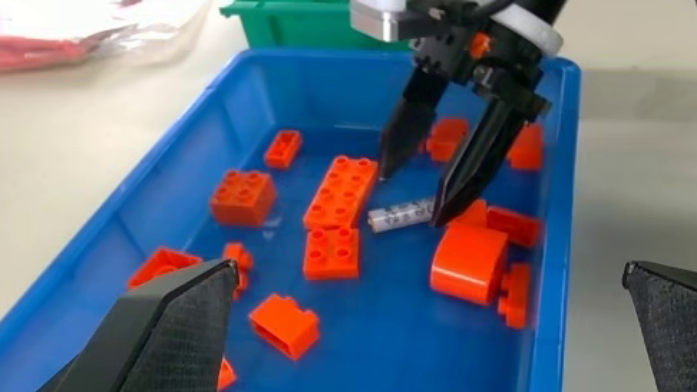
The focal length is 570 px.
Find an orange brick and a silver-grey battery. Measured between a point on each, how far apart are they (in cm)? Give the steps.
Orange brick: at (244, 197), depth ≈ 32.5 cm
Silver-grey battery: at (410, 213), depth ≈ 31.8 cm
Difference across the image ≈ 9.6 cm
Depth difference = 32.5 − 31.8 = 0.7 cm
Distance = √(difference across the image² + depth difference²) = √(9.6² + 0.7²) = 9.6 cm
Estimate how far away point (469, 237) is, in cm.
27.9
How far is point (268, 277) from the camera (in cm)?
30.5
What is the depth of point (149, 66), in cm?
53.2
